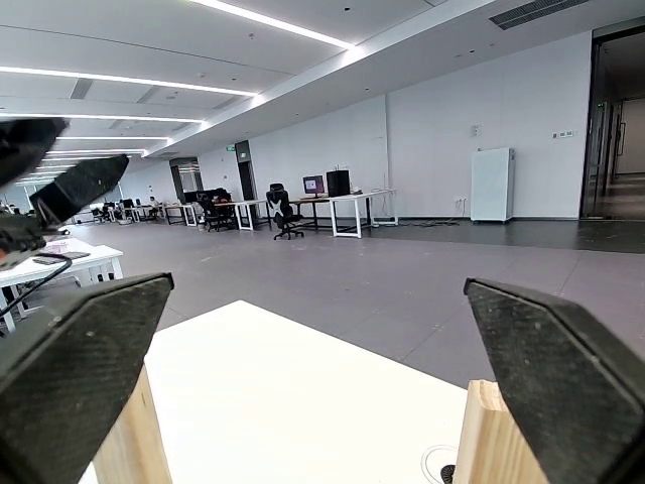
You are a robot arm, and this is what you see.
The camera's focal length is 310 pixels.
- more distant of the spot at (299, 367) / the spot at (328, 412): The spot at (299, 367).
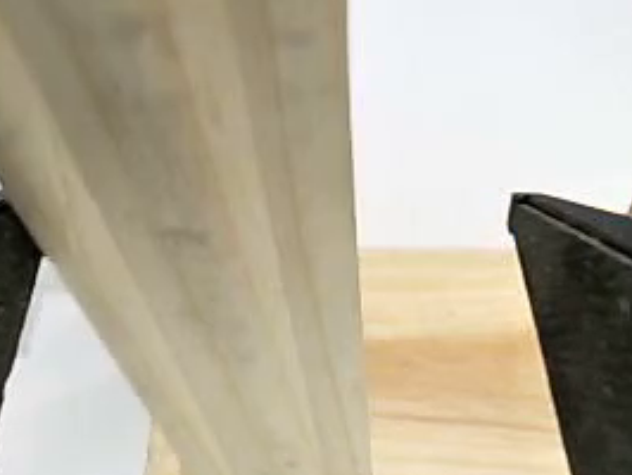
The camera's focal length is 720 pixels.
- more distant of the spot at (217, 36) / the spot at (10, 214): The spot at (10, 214).
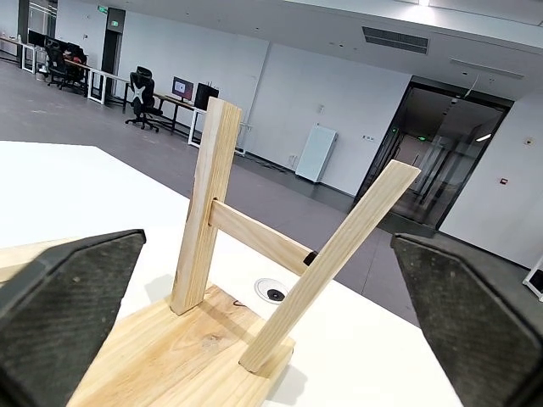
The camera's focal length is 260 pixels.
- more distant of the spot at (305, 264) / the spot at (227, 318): The spot at (227, 318).
